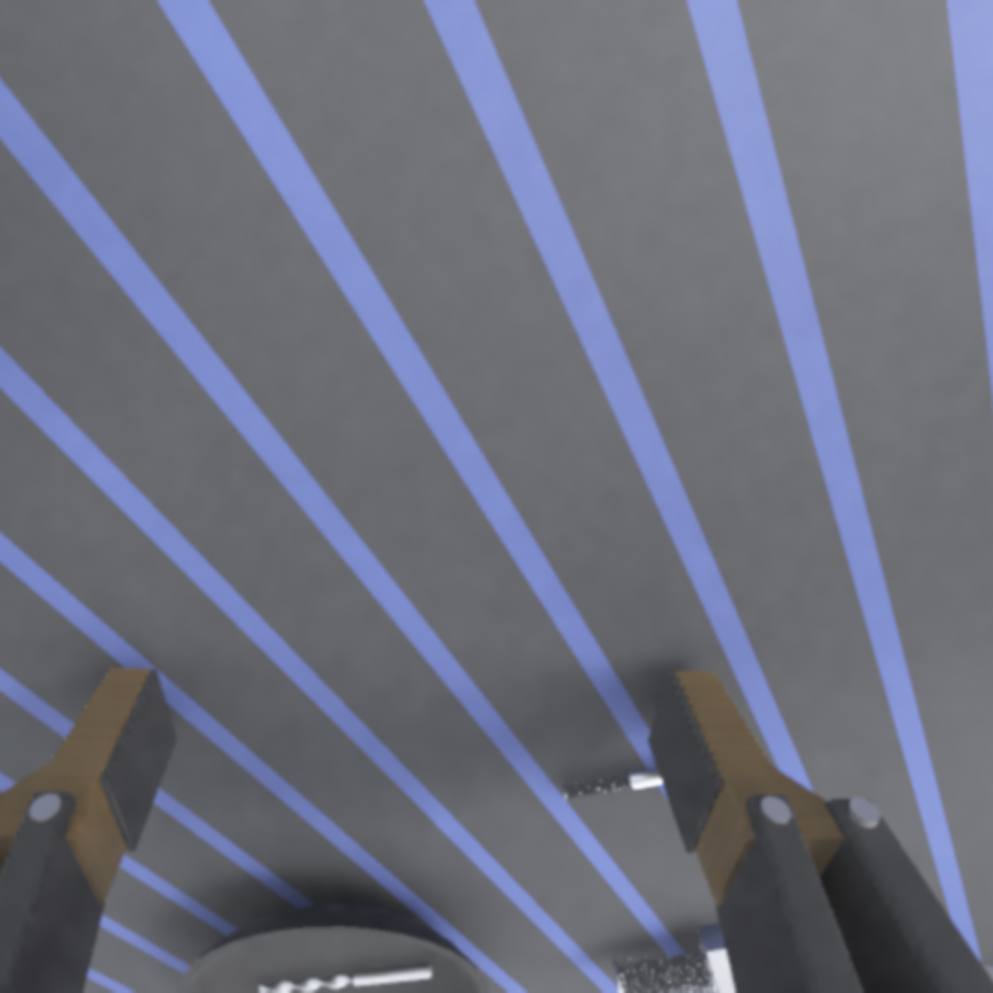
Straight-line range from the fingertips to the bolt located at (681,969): 6 inches.
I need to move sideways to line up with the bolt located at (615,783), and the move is 2 inches to the right.
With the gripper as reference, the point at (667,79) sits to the right.
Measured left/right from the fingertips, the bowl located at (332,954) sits 1 inch to the left.
